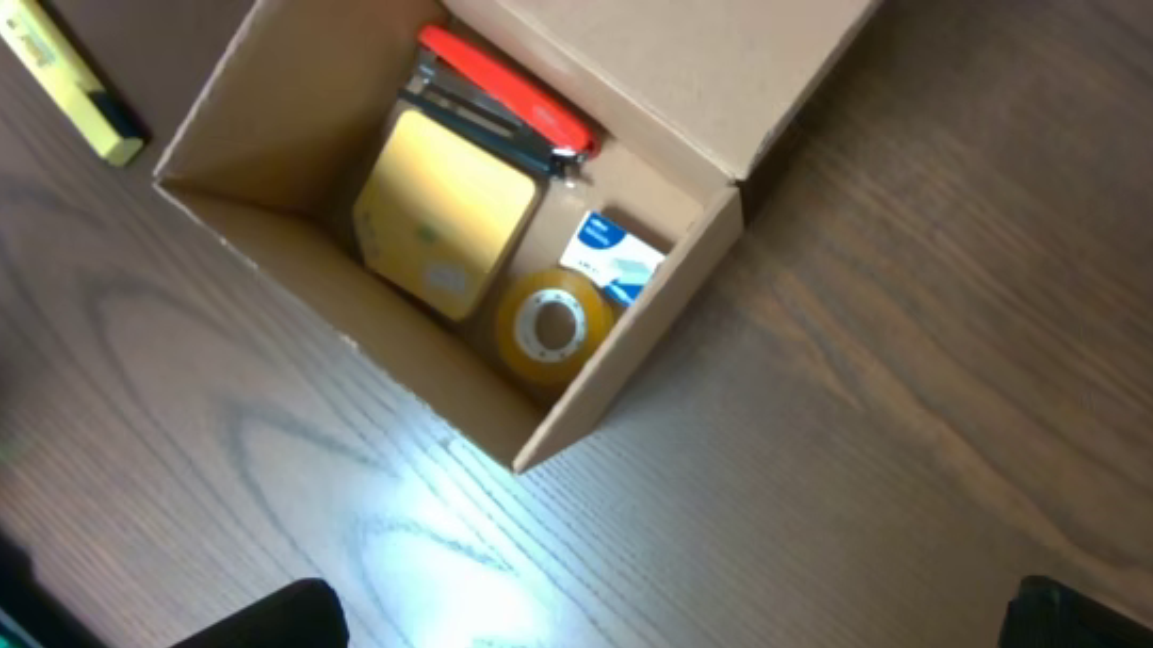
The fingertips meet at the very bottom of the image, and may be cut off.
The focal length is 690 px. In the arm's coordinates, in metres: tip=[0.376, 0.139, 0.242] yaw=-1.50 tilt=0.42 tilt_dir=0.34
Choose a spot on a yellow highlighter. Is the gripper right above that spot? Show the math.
Yellow highlighter: pixel (94, 118)
Where the gripper would land: (725, 440)
Error right in the picture ≈ -0.336 m
Error up in the picture ≈ 0.168 m
Picture right, in the arm's axes = (cos(yaw), sin(yaw)) = (cos(-1.50), sin(-1.50)) = (0.071, -0.997)
Picture up, in the arm's axes = (-sin(yaw), cos(yaw)) = (0.997, 0.071)
Move = error right × picture right + error up × picture up = -0.336 × (0.071, -0.997) + 0.168 × (0.997, 0.071) = (0.144, 0.347) m
Target = tip + move = (0.376, 0.139) + (0.144, 0.347) = (0.520, 0.486) m
Distance to move = √(0.144² + 0.347²) = 0.376 m
Lined up (within 0.02 m)? 0.376 ≥ 0.02, so no
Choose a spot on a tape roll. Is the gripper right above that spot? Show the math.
Tape roll: pixel (557, 290)
Where the gripper would land: (725, 440)
Error right in the picture ≈ -0.080 m
Error up in the picture ≈ 0.073 m
Picture right, in the arm's axes = (cos(yaw), sin(yaw)) = (cos(-1.50), sin(-1.50)) = (0.071, -0.997)
Picture up, in the arm's axes = (-sin(yaw), cos(yaw)) = (0.997, 0.071)
Move = error right × picture right + error up × picture up = -0.080 × (0.071, -0.997) + 0.073 × (0.997, 0.071) = (0.067, 0.085) m
Target = tip + move = (0.376, 0.139) + (0.067, 0.085) = (0.443, 0.224) m
Distance to move = √(0.067² + 0.085²) = 0.108 m
Lined up (within 0.02 m)? 0.108 ≥ 0.02, so no
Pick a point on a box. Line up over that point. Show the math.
Box: pixel (691, 73)
Where the gripper would land: (725, 440)
Error right in the picture ≈ -0.008 m
Error up in the picture ≈ 0.138 m
Picture right, in the arm's axes = (cos(yaw), sin(yaw)) = (cos(-1.50), sin(-1.50)) = (0.071, -0.997)
Picture up, in the arm's axes = (-sin(yaw), cos(yaw)) = (0.997, 0.071)
Move = error right × picture right + error up × picture up = -0.008 × (0.071, -0.997) + 0.138 × (0.997, 0.071) = (0.137, 0.018) m
Target = tip + move = (0.376, 0.139) + (0.137, 0.018) = (0.513, 0.157) m
Distance to move = √(0.137² + 0.018²) = 0.138 m
Lined up before moving (within 0.02 m)? 0.138 ≥ 0.02, so no
